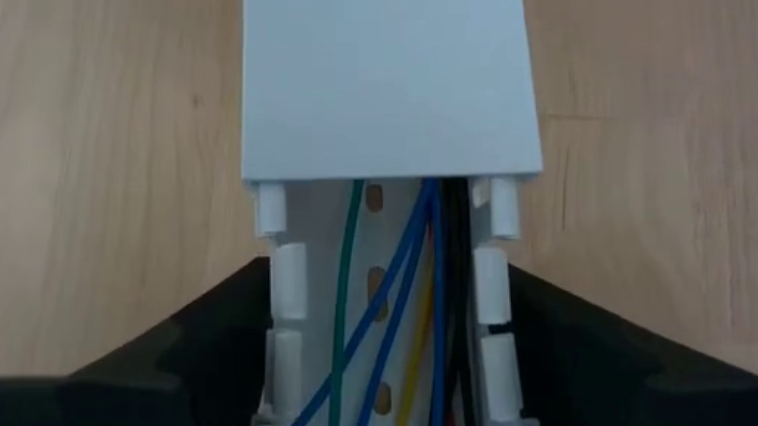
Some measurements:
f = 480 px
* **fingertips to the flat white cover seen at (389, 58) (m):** 0.05
